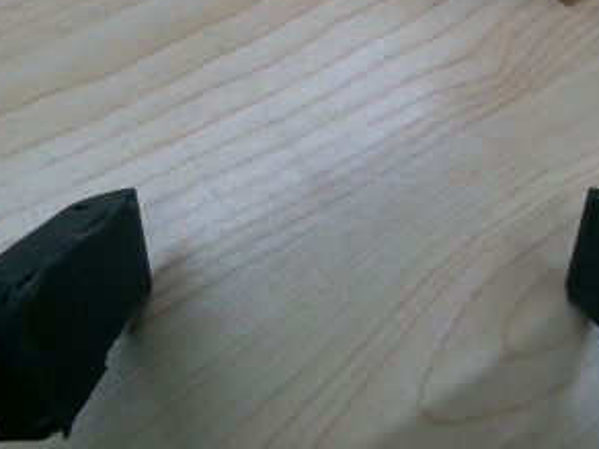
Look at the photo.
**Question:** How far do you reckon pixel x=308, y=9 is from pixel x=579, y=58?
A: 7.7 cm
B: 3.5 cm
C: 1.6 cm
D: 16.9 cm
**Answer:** A: 7.7 cm

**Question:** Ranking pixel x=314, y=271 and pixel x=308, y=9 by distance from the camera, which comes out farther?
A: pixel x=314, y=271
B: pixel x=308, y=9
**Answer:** B: pixel x=308, y=9

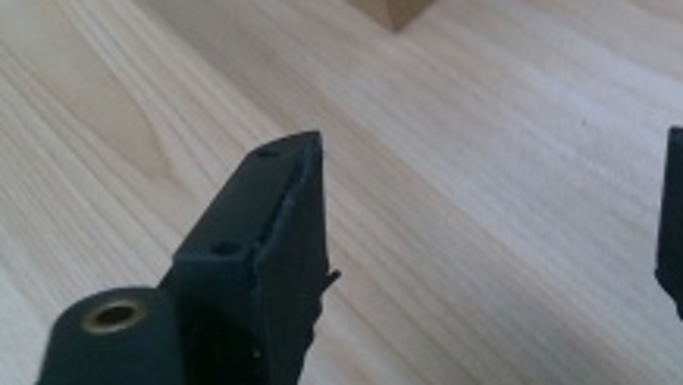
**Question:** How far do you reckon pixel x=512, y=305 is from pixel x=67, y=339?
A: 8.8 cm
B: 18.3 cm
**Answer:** A: 8.8 cm

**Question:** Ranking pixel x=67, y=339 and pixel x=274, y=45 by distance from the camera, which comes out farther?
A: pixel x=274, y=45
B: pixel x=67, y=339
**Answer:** A: pixel x=274, y=45

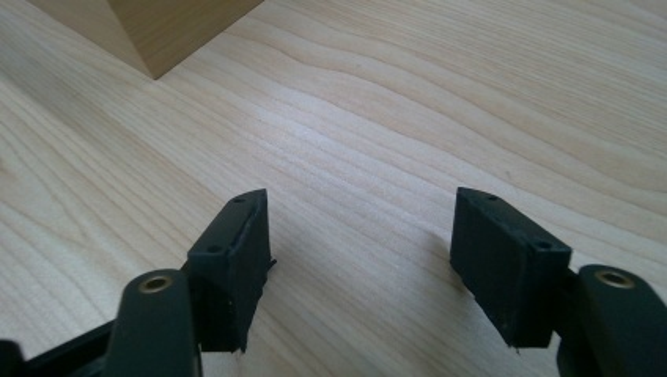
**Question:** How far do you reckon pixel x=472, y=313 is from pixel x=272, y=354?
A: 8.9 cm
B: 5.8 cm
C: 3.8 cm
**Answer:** B: 5.8 cm

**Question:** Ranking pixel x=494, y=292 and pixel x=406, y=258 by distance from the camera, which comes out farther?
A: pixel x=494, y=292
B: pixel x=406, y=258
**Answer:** B: pixel x=406, y=258

